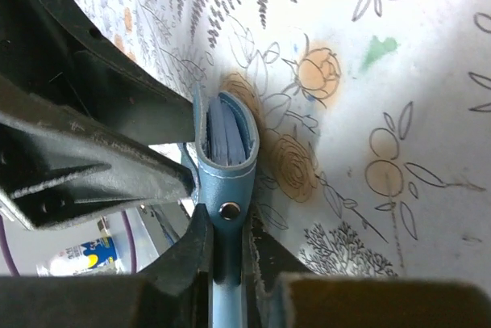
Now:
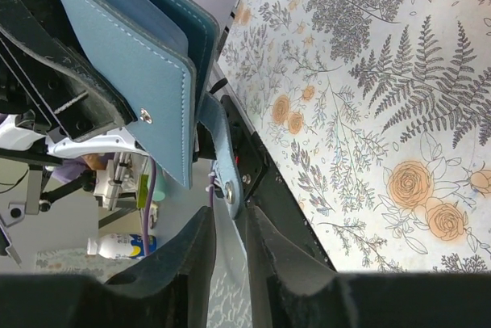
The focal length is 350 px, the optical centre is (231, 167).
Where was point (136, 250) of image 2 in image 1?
[93, 259]
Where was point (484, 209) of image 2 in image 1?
[332, 131]
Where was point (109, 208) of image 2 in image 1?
hidden
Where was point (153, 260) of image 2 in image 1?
on the gripper
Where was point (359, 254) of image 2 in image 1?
hidden
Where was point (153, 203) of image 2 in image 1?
hidden
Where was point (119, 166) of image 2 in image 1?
hidden
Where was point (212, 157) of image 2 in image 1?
hidden
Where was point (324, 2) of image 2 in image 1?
out of view
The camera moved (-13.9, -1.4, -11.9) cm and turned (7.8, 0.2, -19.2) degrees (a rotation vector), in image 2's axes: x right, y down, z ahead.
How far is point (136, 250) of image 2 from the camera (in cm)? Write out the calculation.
Same point in image 1: (93, 259)
Lens distortion: small
With the camera's turn undone = (93, 259) rotated by (-7.8, -0.2, 19.2) degrees = (55, 258)
Parallax in x = 55 - 136 = -81 px
Pixels from centre = 55 - 231 = -176 px
Depth = (focal length * move right - pixels from centre * move ahead) / parallax = (350 * (-13.9) - (-176) * (-11.9)) / (-81) = (-4865 - 2094.4) / (-81) = -6959.4 / (-81) = 85.9 cm
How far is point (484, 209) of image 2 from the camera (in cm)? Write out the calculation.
Same point in image 1: (332, 131)
Lens distortion: small
With the camera's turn undone = (332, 131) rotated by (-7.8, -0.2, 19.2) degrees = (329, 213)
Parallax in x = 329 - 484 = -155 px
Pixels from centre = 329 - 231 = 98 px
Depth = (focal length * move right - pixels from centre * move ahead) / parallax = (350 * (-13.9) - 98 * (-11.9)) / (-155) = (-4865 - (-1166.2)) / (-155) = -3698.8 / (-155) = 23.9 cm
